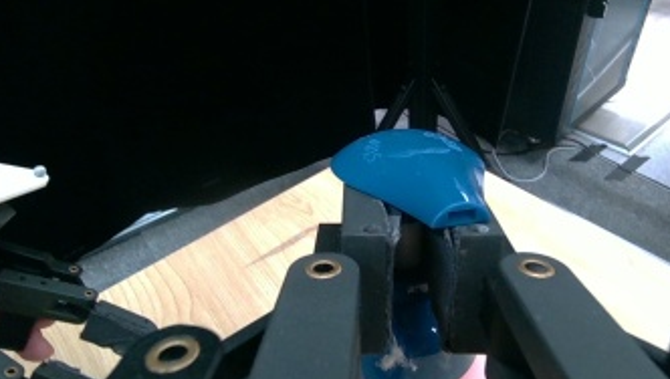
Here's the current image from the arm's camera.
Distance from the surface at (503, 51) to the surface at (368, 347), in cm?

131.8 cm

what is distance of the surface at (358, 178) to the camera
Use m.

0.093 m

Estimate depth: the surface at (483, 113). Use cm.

140.1 cm

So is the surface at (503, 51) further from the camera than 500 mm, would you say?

yes

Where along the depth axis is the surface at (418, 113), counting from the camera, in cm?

153.9 cm

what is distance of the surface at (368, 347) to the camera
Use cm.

8.4 cm

